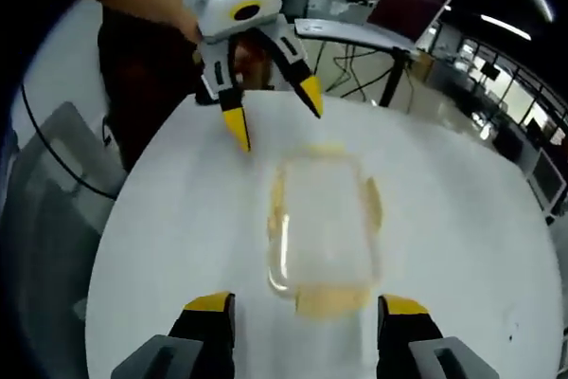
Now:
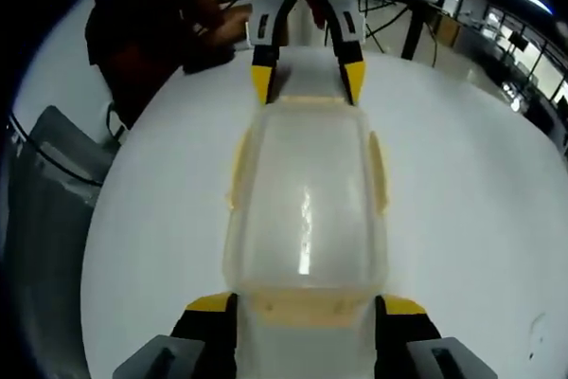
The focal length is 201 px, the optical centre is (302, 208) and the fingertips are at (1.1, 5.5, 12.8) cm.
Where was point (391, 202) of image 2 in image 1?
[381, 224]
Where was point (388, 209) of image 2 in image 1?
[380, 229]
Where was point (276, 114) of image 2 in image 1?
[291, 159]
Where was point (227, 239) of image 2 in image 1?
[266, 252]
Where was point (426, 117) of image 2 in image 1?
[401, 158]
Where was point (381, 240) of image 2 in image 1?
[378, 250]
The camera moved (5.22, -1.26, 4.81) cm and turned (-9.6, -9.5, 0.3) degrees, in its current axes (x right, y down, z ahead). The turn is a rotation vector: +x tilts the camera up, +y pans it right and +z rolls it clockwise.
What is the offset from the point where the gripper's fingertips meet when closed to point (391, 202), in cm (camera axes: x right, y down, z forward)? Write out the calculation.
Same point in image 1: (381, 224)
Lens distortion: small
With the camera's turn undone = (381, 224) rotated by (9.6, 9.5, -0.3) degrees = (423, 190)
Parallax in x = 423 - 391 = 32 px
Pixels from centre = 423 - 302 = 121 px
Depth = (focal length * move right - pixels from centre * move ahead) / parallax = (201 * 5.22 - 121 * 4.81) / 32 = (1049.22 - 582.01) / 32 = 467.21 / 32 = 14.6 cm
Right of the camera: about 6.9 cm
Down from the camera: about -0.5 cm
From the fingertips = (right, down, depth) - fingertips = (6.9, -0.5, 14.6) - (1.1, 5.5, 12.8) = (5.8, -6.0, 1.8) cm
Between the fingers? no
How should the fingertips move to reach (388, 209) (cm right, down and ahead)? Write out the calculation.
Same point in image 1: (380, 229)
Lens distortion: small
With the camera's turn undone = (380, 229) rotated by (9.6, 9.5, -0.3) degrees = (421, 195)
Parallax in x = 421 - 388 = 33 px
Pixels from centre = 421 - 302 = 119 px
Depth = (focal length * move right - pixels from centre * move ahead) / parallax = (201 * 5.22 - 119 * 4.81) / 33 = (1049.22 - 572.39) / 33 = 476.83 / 33 = 14.4 cm
Right of the camera: about 6.6 cm
Down from the camera: about 0.1 cm
From the fingertips = (right, down, depth) - fingertips = (6.6, 0.1, 14.4) - (1.1, 5.5, 12.8) = (5.5, -5.4, 1.6) cm
Between the fingers? no
